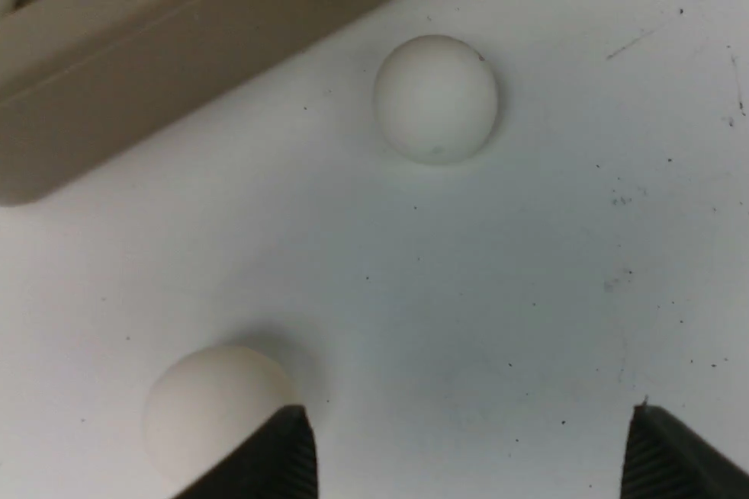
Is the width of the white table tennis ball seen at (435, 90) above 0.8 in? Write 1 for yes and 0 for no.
1
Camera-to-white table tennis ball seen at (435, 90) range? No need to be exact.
approximately 8 in
